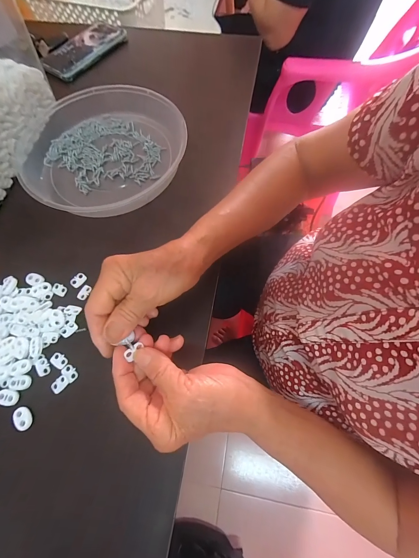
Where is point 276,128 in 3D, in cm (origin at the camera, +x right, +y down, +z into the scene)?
(24.0, -54.3, 90.5)

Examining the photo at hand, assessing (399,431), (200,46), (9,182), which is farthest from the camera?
(200,46)

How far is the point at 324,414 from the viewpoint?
29.7 cm

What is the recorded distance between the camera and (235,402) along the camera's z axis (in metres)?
0.20

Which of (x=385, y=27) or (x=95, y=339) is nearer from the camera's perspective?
(x=95, y=339)

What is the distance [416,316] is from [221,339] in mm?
710

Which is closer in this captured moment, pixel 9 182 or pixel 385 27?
pixel 9 182

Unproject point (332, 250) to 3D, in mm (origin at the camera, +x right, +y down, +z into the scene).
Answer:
(120, -27, 245)

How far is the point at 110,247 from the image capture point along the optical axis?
33.6 cm

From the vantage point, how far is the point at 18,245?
1.097ft

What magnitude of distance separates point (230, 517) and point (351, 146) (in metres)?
1.19

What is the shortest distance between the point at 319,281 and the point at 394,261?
75mm

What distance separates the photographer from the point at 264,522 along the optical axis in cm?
95.7

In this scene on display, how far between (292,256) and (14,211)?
404 millimetres

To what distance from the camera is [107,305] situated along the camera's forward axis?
21.8 centimetres

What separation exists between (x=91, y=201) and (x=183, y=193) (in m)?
0.13

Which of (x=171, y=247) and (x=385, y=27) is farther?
(x=385, y=27)

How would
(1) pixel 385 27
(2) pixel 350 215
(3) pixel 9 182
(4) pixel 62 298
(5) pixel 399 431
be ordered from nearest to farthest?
1. (5) pixel 399 431
2. (2) pixel 350 215
3. (4) pixel 62 298
4. (3) pixel 9 182
5. (1) pixel 385 27

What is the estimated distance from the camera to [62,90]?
46.5cm

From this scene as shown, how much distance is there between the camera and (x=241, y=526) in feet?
3.00

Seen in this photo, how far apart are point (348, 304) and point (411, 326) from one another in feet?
0.18

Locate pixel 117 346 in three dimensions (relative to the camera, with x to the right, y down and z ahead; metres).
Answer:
(-0.082, 0.060, 0.223)

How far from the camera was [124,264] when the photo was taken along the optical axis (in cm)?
21.3
